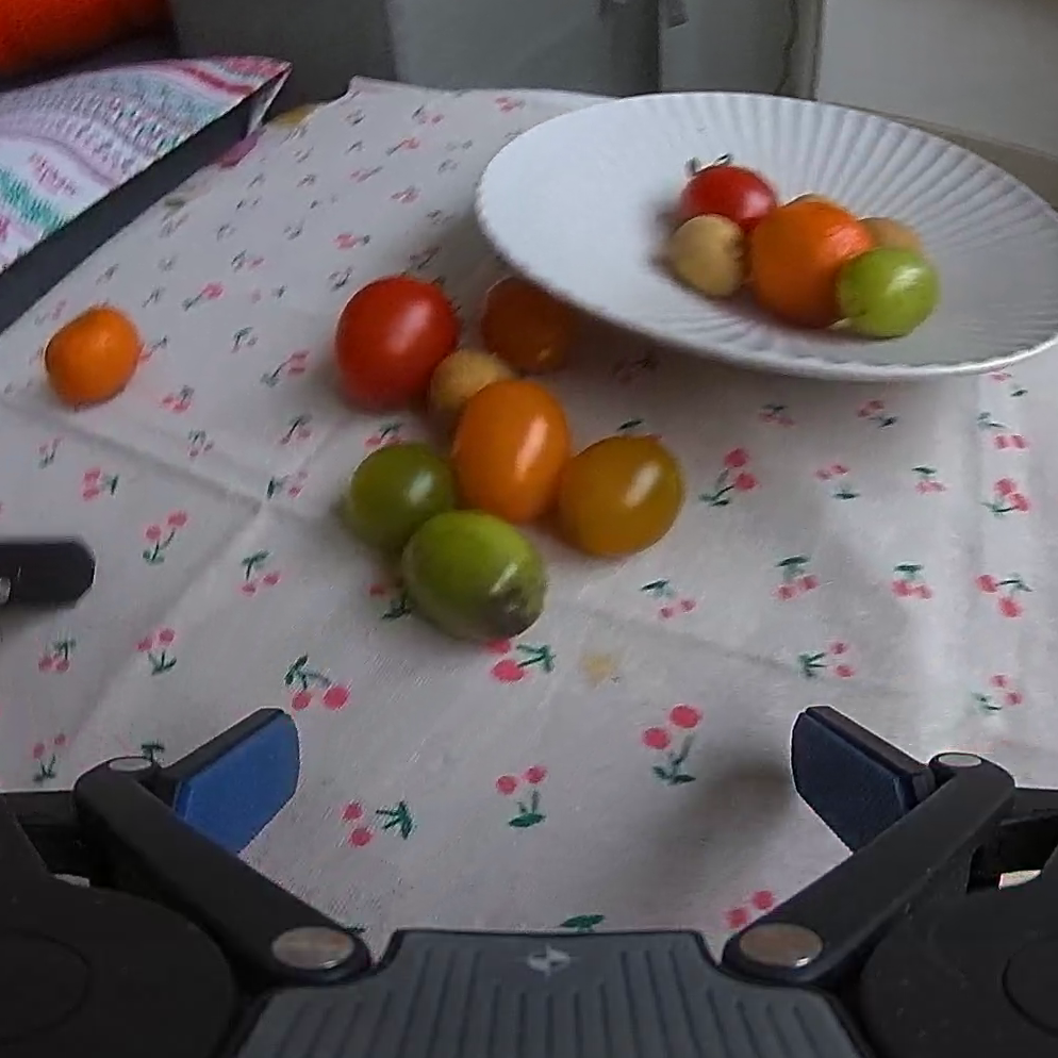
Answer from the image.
Operator: How far does the green fruit at [472, 569] lie from the point of view of this shot? Measure in centimeters. Leave out the unit.
Robot: 17.1
Operator: Camera distance of the green tomato at [885, 291]? Measure in centimeters. Leave out the unit.
Robot: 20.6
Operator: Give your best guess for how wide the green fruit at [472, 569] is. Measure in centimeters. Leave out the unit.
Robot: 3.4
